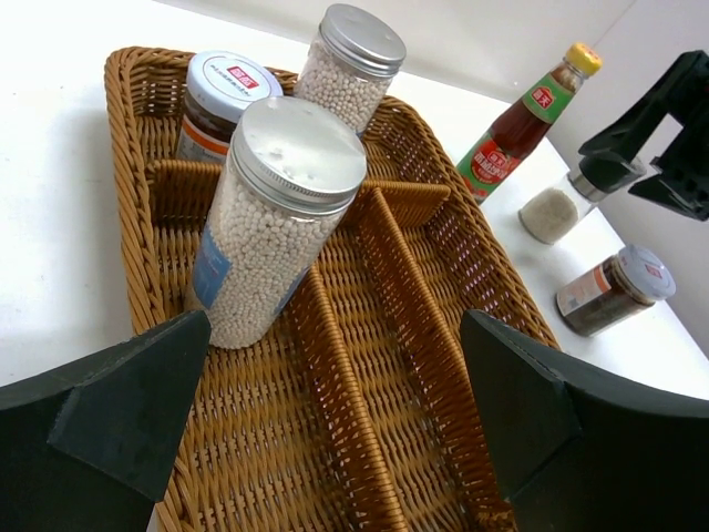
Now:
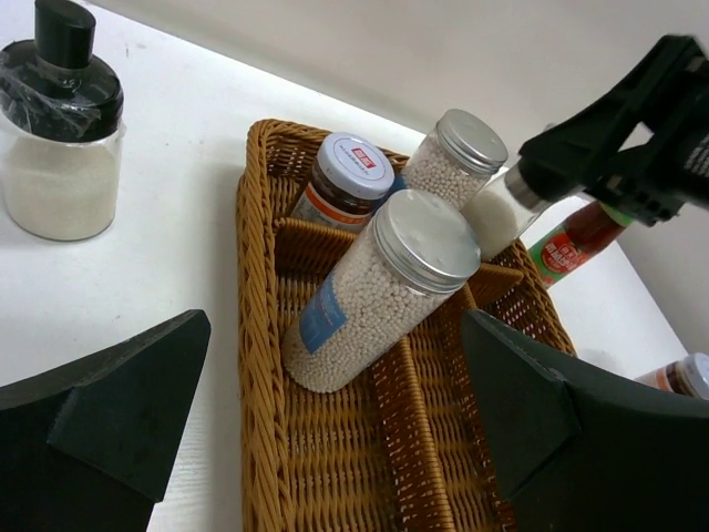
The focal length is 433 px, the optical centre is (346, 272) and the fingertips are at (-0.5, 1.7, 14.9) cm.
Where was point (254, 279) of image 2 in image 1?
[124, 237]
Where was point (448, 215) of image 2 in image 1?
[322, 122]
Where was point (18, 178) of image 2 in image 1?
out of view
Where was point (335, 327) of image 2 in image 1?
[222, 275]
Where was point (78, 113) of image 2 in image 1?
out of view
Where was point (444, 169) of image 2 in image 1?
[336, 77]
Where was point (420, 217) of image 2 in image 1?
[284, 128]
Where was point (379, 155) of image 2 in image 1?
[263, 73]
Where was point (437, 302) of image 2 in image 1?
[324, 226]
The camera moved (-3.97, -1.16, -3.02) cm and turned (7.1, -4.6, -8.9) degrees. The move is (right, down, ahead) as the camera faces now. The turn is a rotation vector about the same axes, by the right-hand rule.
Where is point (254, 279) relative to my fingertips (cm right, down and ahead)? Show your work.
Same point in image 1: (124, 237)
Lens distortion: small
With the camera's turn undone = (124, 237) rotated by (-7.1, 4.6, 8.9) degrees = (171, 261)
Parallax in x = 171 - 254 = -83 px
Pixels from centre = 171 - 346 = -175 px
Depth = (focal length * move right - pixels from centre * move ahead) / parallax = (433 * (-3.97) - (-175) * (-3.02)) / (-83) = (-1719.01 - 528.5) / (-83) = -2247.51 / (-83) = 27.1 cm
Right of the camera = (x - centre x) * depth / focal length = (254 - 346) * 27.1 / 433 = -5.8 cm
Down from the camera = (y - centre y) * depth / focal length = (279 - 272) * 27.1 / 433 = 0.4 cm
Offset = (right, down, depth) - fingertips = (-5.8, 0.4, 27.1) - (-0.5, 1.7, 14.9) = (-5.3, -1.3, 12.2) cm
Between the fingers? no
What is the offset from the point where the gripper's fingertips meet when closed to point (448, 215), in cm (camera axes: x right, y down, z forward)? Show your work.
Same point in image 1: (322, 122)
Lens distortion: small
With the camera's turn undone = (322, 122) rotated by (-7.1, 4.6, 8.9) degrees = (376, 180)
Parallax in x = 376 - 448 = -72 px
Pixels from centre = 376 - 346 = 30 px
Depth = (focal length * move right - pixels from centre * move ahead) / parallax = (433 * (-3.97) - 30 * (-3.02)) / (-72) = (-1719.01 - (-90.6)) / (-72) = -1628.41 / (-72) = 22.6 cm
Right of the camera = (x - centre x) * depth / focal length = (448 - 346) * 22.6 / 433 = 5.3 cm
Down from the camera = (y - centre y) * depth / focal length = (215 - 272) * 22.6 / 433 = -3.0 cm
Offset = (right, down, depth) - fingertips = (5.3, -3.0, 22.6) - (-0.5, 1.7, 14.9) = (5.8, -4.7, 7.7) cm
Between the fingers? no
